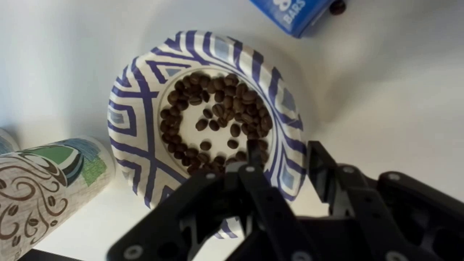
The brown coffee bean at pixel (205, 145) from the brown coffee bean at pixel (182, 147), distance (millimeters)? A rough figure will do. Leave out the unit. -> 20
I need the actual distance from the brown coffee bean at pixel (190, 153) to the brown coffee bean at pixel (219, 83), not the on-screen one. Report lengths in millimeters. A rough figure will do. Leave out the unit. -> 62
